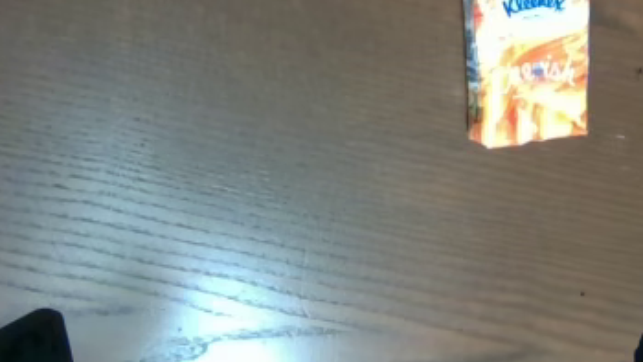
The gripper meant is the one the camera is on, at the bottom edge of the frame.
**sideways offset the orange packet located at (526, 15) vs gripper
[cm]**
right: 7.8cm

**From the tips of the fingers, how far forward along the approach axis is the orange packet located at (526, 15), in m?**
approximately 0.187m

